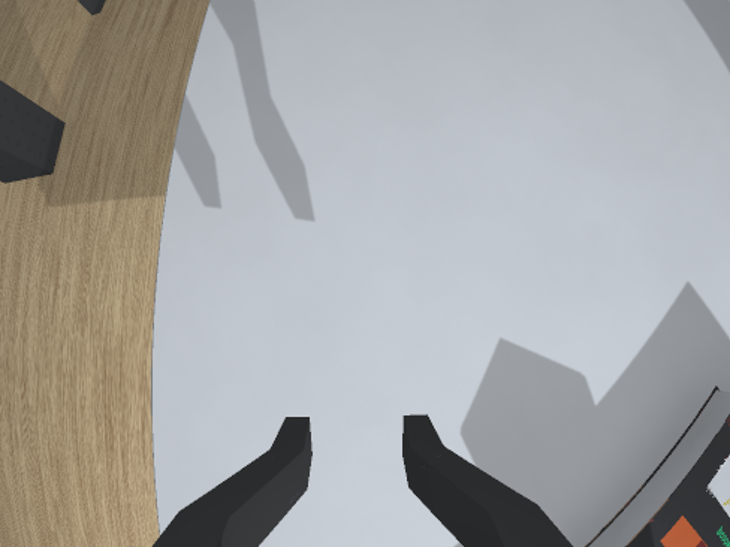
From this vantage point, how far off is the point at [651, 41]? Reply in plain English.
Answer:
210 millimeters from the camera.
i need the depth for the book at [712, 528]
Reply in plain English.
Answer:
141 millimeters.
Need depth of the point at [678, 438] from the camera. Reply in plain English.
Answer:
Approximately 175 millimeters.
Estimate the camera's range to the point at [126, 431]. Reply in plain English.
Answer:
It's 817 millimeters away.
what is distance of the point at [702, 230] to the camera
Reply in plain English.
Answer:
Depth: 190 millimeters.
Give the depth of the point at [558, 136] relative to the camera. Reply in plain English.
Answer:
That's 204 millimeters.
